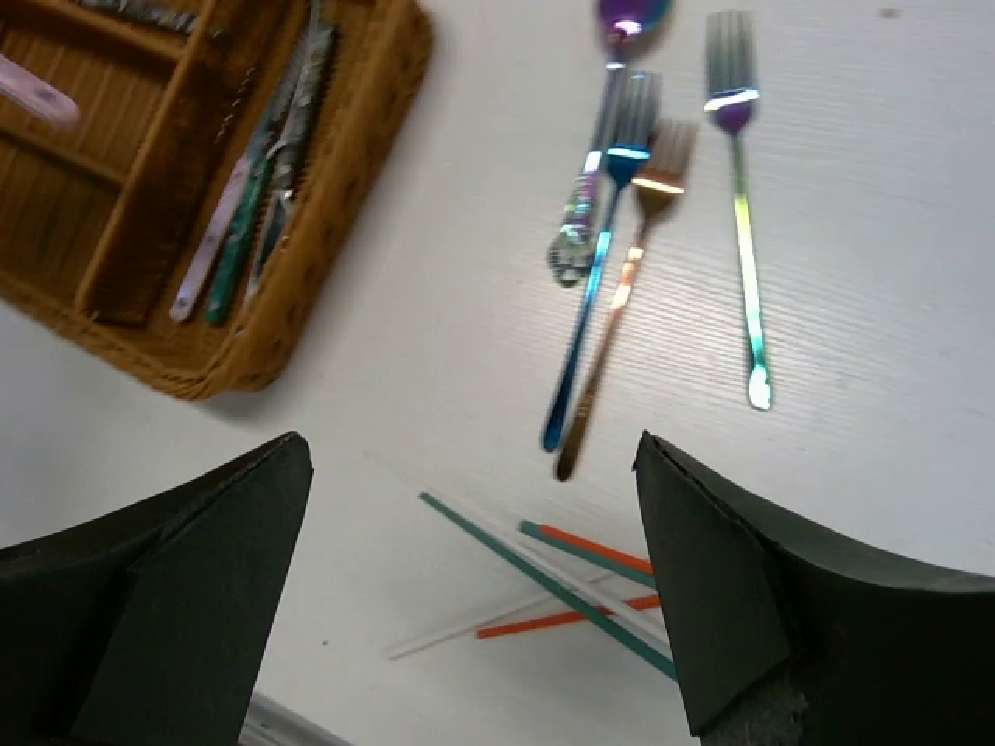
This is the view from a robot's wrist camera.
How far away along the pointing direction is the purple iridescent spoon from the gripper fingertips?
0.211 metres
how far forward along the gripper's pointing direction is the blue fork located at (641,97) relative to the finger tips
0.263 metres
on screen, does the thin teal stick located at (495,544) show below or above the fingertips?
below
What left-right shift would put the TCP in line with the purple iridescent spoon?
right 0.053 metres
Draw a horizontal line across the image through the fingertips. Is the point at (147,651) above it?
no
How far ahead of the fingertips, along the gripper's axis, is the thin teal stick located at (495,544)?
0.065 metres
